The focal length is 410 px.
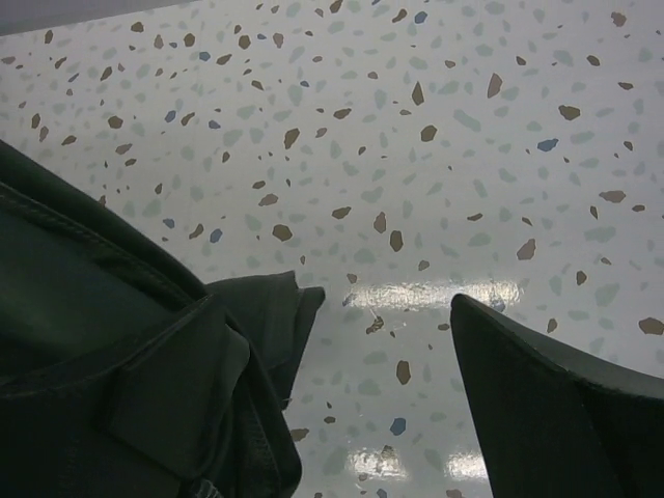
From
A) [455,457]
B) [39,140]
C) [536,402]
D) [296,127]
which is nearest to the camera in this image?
[536,402]

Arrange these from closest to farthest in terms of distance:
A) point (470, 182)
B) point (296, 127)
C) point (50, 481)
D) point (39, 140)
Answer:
point (50, 481)
point (470, 182)
point (296, 127)
point (39, 140)

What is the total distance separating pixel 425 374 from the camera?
35.5cm

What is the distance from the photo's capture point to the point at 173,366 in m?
0.104

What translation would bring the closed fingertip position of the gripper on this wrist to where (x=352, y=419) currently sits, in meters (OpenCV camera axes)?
(0.012, 0.126, 0.208)

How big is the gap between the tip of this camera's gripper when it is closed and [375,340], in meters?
0.229

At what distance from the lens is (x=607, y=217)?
355 millimetres

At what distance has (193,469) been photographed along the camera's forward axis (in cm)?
12.0

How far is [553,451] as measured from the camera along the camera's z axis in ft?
0.258

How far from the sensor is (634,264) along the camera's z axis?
1.126 feet

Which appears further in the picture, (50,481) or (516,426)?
(516,426)

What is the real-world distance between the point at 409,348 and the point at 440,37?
1.037ft

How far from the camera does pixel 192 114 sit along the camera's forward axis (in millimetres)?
454

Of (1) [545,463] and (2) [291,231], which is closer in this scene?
(1) [545,463]

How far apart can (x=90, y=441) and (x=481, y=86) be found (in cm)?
42.7

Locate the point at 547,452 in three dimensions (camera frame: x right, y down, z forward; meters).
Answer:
(0.041, 0.040, 0.081)

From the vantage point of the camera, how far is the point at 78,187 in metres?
0.460

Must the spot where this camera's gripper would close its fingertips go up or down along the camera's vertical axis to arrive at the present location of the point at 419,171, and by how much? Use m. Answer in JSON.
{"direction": "up", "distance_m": 0.099}

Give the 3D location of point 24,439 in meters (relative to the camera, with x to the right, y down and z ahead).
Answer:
(-0.044, 0.025, 0.056)

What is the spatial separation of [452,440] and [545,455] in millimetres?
287

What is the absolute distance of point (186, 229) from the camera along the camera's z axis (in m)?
0.425

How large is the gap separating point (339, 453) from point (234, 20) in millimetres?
478

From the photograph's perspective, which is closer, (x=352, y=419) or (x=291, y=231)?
(x=352, y=419)

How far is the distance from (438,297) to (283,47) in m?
0.320

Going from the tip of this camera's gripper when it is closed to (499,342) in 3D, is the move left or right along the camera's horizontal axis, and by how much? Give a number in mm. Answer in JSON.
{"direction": "right", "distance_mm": 42}

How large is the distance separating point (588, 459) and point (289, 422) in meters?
0.332

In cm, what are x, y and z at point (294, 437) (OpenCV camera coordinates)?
(-4.1, 16.2, 36.3)
